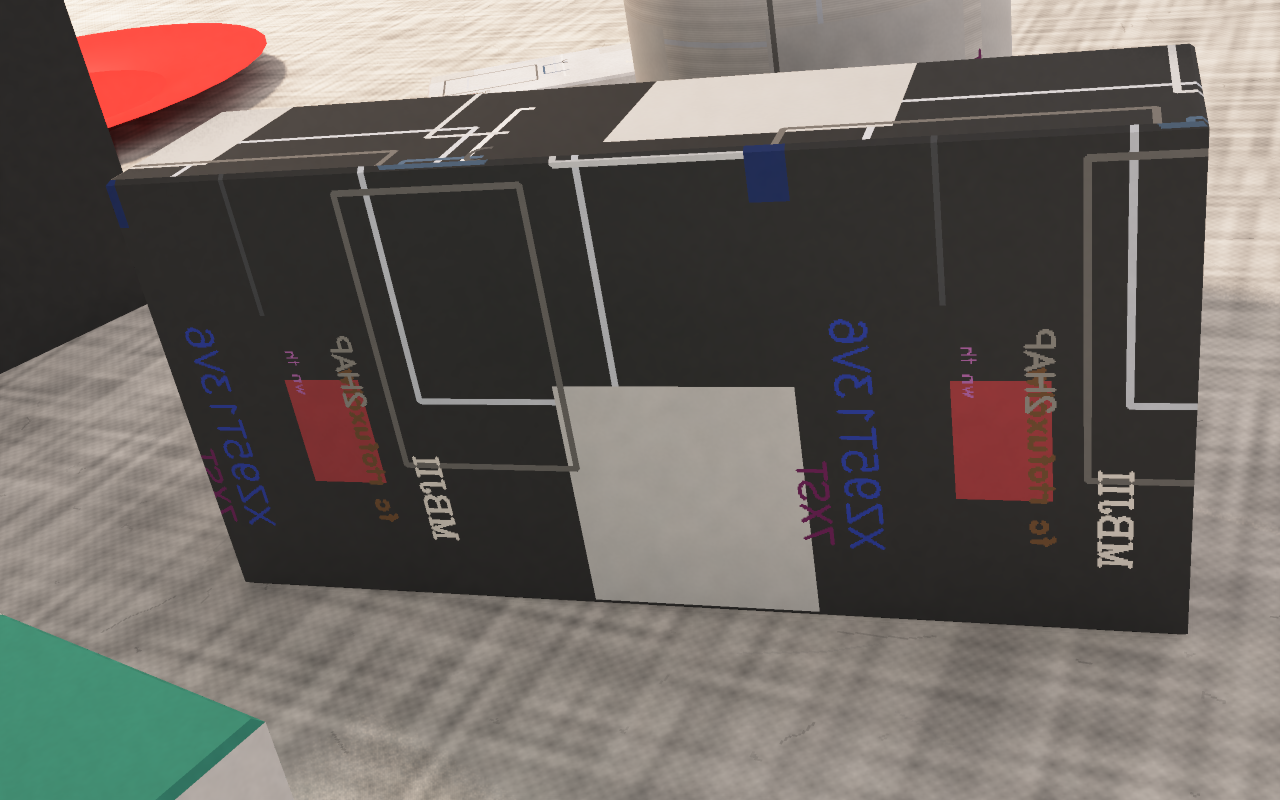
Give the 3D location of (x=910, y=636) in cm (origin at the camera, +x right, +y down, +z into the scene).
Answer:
(4.7, 4.1, 24.0)

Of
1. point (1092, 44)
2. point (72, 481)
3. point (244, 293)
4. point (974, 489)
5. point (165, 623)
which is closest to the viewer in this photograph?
point (974, 489)

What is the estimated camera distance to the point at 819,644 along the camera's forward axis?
0.792ft

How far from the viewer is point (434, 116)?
0.249 m

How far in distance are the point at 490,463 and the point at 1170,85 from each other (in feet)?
0.425

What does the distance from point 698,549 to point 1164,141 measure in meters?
0.105

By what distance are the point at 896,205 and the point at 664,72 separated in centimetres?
11.4

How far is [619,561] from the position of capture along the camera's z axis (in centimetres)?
25.5

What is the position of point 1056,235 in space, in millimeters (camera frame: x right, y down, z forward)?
(61, -24, 201)

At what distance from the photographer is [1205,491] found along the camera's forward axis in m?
0.264

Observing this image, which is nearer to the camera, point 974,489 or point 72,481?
point 974,489

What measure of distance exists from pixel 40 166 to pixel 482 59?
0.286 metres

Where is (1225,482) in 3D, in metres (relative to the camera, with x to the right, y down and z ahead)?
(0.112, 0.016, 0.265)

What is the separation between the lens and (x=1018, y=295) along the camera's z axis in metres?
0.207

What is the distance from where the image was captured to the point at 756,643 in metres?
0.244

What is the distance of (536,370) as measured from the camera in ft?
0.783

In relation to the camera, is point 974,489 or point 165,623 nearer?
point 974,489

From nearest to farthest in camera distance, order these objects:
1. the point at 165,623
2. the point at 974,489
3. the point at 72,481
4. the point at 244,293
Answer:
the point at 974,489
the point at 244,293
the point at 165,623
the point at 72,481

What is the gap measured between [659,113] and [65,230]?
253 millimetres

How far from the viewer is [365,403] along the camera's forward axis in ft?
0.831

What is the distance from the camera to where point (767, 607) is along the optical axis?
0.821 feet

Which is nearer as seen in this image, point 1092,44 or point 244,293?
point 244,293

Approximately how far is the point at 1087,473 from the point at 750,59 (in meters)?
0.118
